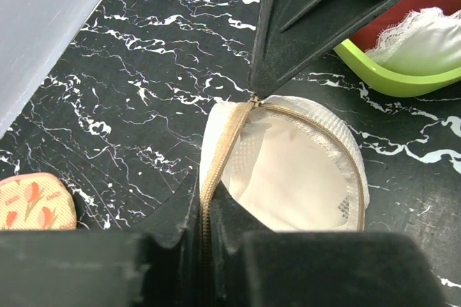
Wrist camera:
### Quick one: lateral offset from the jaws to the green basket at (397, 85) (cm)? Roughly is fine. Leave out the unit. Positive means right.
19

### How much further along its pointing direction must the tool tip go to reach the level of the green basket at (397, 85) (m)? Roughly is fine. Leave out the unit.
0.15

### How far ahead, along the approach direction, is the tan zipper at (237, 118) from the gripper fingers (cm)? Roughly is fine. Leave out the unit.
2

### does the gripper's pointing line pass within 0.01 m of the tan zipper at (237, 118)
No

